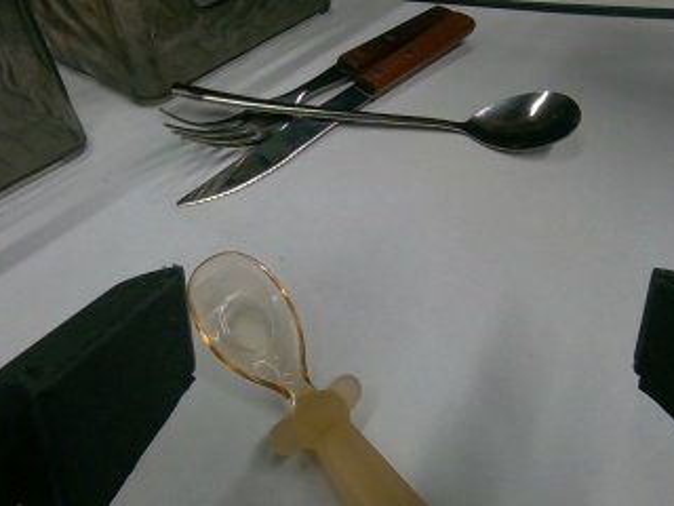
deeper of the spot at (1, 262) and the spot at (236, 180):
the spot at (236, 180)
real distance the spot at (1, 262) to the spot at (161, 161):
6.5 cm
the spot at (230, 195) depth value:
18.0 cm
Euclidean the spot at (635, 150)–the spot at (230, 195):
19.3 cm
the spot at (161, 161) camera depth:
19.1 cm
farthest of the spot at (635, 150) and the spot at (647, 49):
the spot at (647, 49)
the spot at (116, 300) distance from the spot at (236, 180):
11.8 cm
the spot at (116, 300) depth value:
7.2 cm
